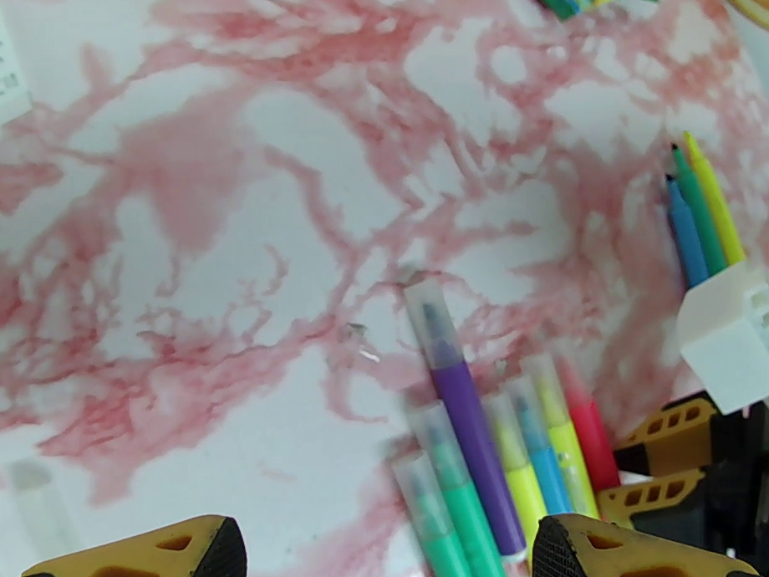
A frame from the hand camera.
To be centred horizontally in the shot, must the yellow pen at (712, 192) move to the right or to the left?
left
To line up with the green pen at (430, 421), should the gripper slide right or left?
right
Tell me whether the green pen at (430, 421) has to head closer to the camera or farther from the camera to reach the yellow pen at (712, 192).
farther
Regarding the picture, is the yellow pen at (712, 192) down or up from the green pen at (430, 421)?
up
